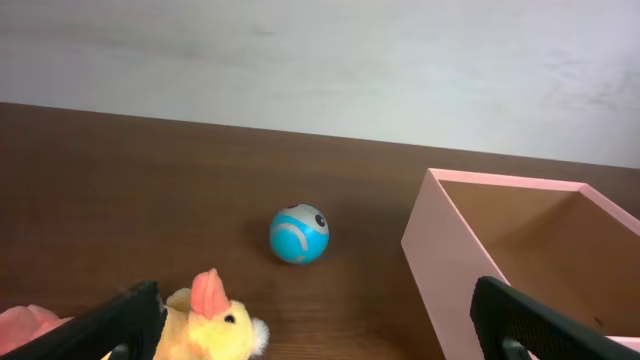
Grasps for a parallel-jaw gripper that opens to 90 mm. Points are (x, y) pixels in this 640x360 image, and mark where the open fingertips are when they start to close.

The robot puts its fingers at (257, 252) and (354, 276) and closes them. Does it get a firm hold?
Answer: No

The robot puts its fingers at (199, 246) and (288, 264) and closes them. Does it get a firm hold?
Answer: No

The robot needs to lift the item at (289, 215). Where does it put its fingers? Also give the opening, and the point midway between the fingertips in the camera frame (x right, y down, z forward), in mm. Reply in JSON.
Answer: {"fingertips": [[254, 229], [343, 251]], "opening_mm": 89, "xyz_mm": [-23, 58, 316]}

